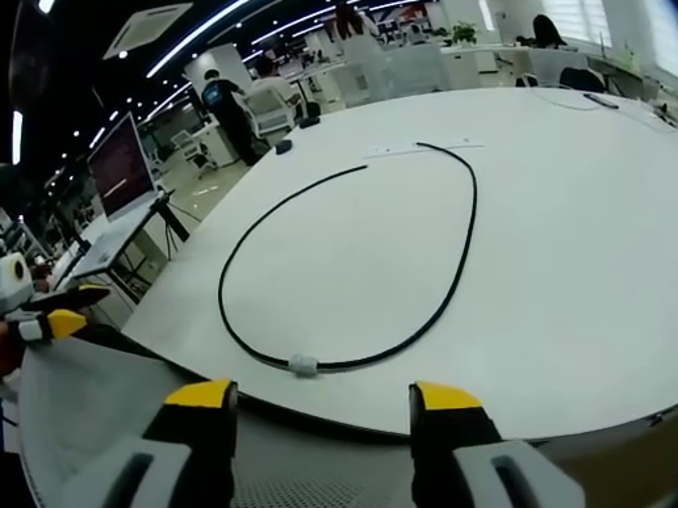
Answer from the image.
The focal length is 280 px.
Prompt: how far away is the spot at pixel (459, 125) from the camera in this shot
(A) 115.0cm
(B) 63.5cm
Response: B

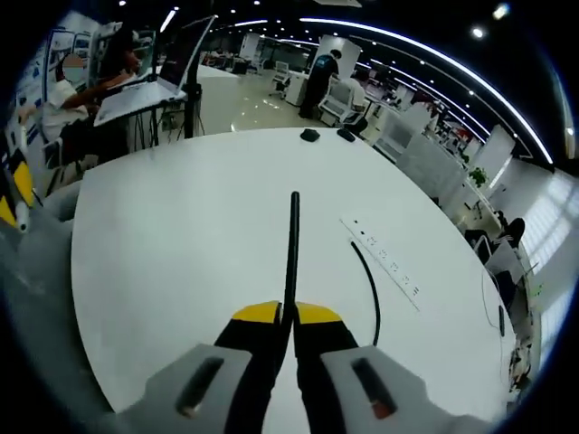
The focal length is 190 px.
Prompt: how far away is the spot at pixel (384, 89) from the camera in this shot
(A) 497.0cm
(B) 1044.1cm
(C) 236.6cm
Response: C

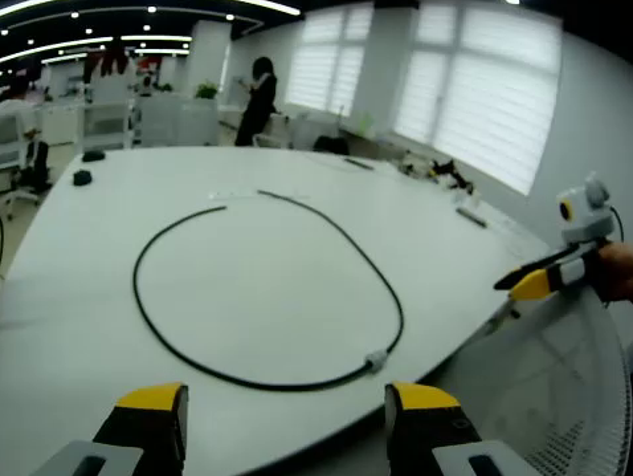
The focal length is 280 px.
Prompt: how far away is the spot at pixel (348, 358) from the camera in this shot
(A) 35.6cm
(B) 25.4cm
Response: A

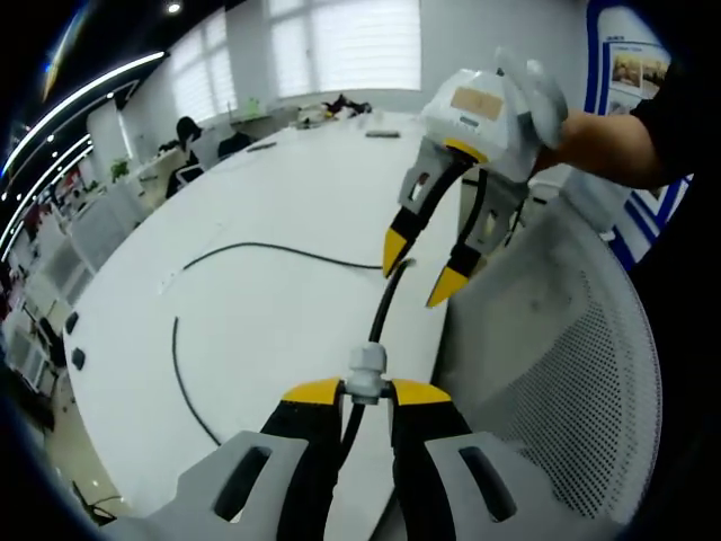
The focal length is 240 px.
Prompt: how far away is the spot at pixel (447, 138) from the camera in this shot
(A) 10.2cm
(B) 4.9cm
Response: A

